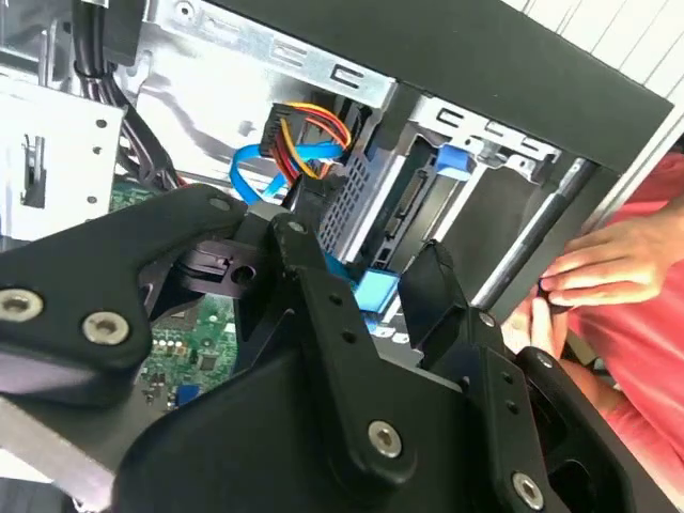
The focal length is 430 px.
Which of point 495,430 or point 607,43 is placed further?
point 607,43

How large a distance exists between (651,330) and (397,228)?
2.078 ft

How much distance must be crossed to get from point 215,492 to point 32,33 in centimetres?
28.5

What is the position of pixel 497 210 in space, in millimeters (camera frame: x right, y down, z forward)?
(98, -28, 262)

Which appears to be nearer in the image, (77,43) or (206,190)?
(206,190)

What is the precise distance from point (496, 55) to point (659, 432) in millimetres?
748

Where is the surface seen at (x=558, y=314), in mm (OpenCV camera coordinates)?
(257, 71, 496)

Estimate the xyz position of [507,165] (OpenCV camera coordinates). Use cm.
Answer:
(8.0, -4.3, 20.3)

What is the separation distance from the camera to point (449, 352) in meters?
0.108

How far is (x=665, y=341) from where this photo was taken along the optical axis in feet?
2.057

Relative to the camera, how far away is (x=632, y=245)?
1.451 feet

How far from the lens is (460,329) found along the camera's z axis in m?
0.114

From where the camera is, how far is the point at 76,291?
0.065m

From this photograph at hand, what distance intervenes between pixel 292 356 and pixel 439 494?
3.3 cm

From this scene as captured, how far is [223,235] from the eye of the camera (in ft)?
0.328

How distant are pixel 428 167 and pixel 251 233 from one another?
0.116m

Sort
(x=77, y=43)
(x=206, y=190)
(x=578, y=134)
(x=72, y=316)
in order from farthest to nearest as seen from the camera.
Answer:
(x=578, y=134), (x=77, y=43), (x=206, y=190), (x=72, y=316)

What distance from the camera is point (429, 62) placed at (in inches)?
5.88

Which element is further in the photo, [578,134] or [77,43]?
[578,134]

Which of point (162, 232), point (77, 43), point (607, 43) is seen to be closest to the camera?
point (162, 232)

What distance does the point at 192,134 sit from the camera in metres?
0.311

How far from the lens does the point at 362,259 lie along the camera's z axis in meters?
0.228

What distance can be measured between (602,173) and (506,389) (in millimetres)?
161
